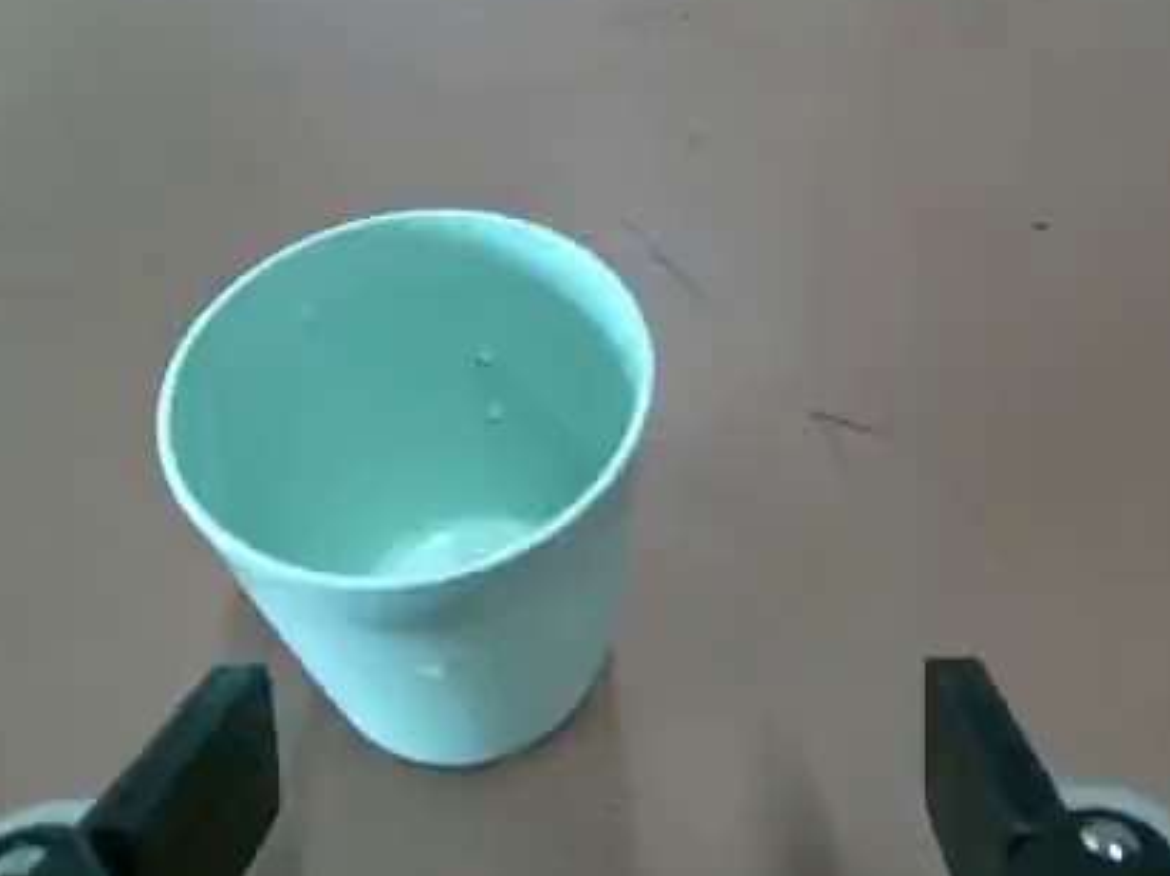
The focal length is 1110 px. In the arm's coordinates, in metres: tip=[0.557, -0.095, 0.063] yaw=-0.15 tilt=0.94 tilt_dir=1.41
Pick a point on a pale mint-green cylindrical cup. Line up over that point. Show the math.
Pale mint-green cylindrical cup: at (402, 416)
Where the gripper would land: (621, 838)
Error right in the picture ~ -0.044 m
Error up in the picture ~ 0.066 m
Picture right, in the arm's axes = (cos(yaw), sin(yaw)) = (cos(-0.15), sin(-0.15)) = (0.989, -0.149)
Picture up, in the arm's axes = (-sin(yaw), cos(yaw)) = (0.149, 0.989)
Move = error right * picture right + error up * picture up = -0.044 * (0.989, -0.149) + 0.066 * (0.149, 0.989) = (-0.034, 0.072) m
New position = tip + move = (0.557, -0.095) + (-0.034, 0.072) = (0.523, -0.023) m
Length of the move = sqrt((-0.034)**2 + 0.072**2) = 0.080 m
Already lined up (within 0.02 m)? 0.080 >= 0.02, so no
